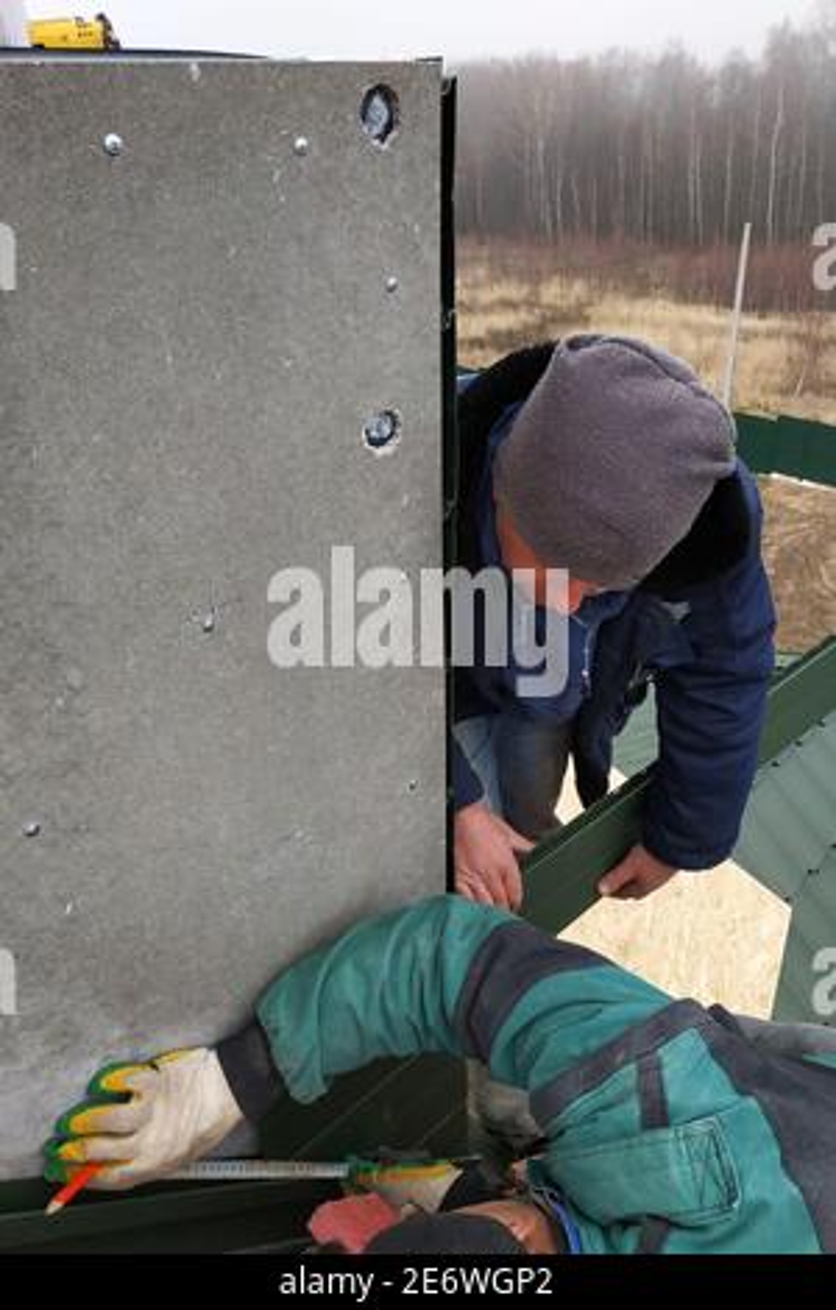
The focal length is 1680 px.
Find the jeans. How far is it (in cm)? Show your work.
Location: (519, 767)
Endpoints: (494, 714), (547, 831)
Span in pixels = sqrt((547 - 494)^2 + (831 - 714)^2) = 128 px
Real span ≈ 17.2 cm
Depth = focal length * real span / span in pixels = 1680 * 17.2 / 128 = 225.8 cm
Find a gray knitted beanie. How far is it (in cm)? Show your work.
Location: (611, 458)
Endpoints: (558, 567), (664, 352)
Span in pixels = sqrt((664 - 558)^2 + (567 - 352)^2) = 240 px
Real span ≈ 22.7 cm
Depth = focal length * real span / span in pixels = 1680 * 22.7 / 240 = 158.9 cm
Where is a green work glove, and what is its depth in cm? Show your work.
Location: (146, 1121)
Endpoints: (45, 1169), (227, 1082)
Span in pixels = sqrt((227 - 45)^2 + (1169 - 1082)^2) = 202 px
Real span ≈ 18.8 cm
Depth = focal length * real span / span in pixels = 1680 * 18.8 / 202 = 156.4 cm
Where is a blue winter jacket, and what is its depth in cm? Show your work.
Location: (656, 648)
Endpoints: (511, 358), (734, 843)
Span in pixels = sqrt((734 - 511)^2 + (843 - 358)^2) = 534 px
Real span ≈ 63.1 cm
Depth = focal length * real span / span in pixels = 1680 * 63.1 / 534 = 198.5 cm
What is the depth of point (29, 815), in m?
1.405
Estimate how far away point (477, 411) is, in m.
1.807
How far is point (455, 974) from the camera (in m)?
1.588
